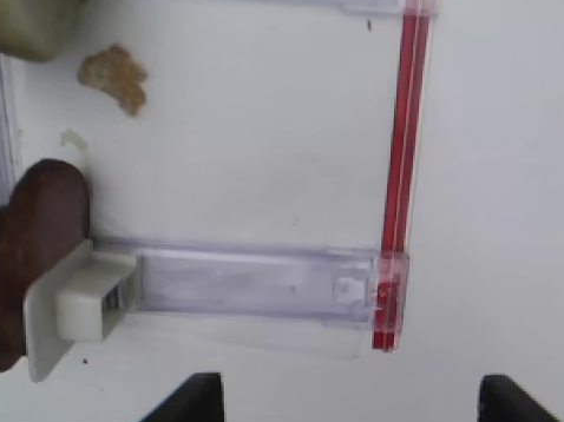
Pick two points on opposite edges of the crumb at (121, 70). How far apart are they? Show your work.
Real size ≈ 1.8 cm
Edges: (106, 93), (131, 56)
Size in pixels = √((131 - 106)² + (93 - 56)²) = 45 px
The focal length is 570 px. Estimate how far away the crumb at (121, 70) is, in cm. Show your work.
Depth = focal length · real size / size in pixels = 570 · 1.8 / 45 = 22.8 cm
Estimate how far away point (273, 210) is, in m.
0.246
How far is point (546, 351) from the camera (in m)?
0.275
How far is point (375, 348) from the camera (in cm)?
27.1
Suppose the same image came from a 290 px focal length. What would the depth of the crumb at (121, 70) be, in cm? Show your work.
Depth = focal length · real size / size in pixels = 290 · 1.8 / 45 = 11.6 cm
